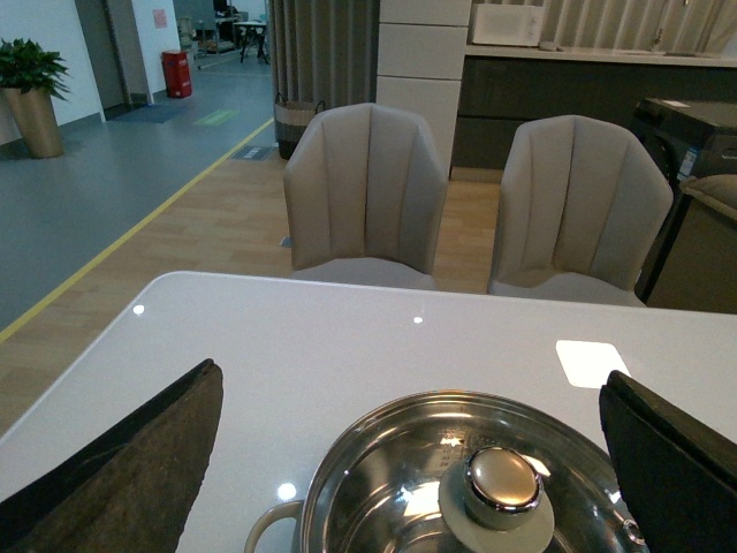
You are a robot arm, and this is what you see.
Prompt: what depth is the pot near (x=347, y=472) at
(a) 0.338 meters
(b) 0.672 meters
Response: a

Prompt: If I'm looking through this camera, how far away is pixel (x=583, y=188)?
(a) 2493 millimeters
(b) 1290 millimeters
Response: b

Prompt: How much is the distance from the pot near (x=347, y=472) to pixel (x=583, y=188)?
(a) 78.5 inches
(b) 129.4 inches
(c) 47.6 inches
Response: c

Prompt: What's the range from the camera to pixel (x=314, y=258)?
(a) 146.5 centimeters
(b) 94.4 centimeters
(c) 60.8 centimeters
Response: a

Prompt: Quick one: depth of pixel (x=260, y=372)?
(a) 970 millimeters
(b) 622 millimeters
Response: b

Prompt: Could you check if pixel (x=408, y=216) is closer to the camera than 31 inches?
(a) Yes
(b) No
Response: b

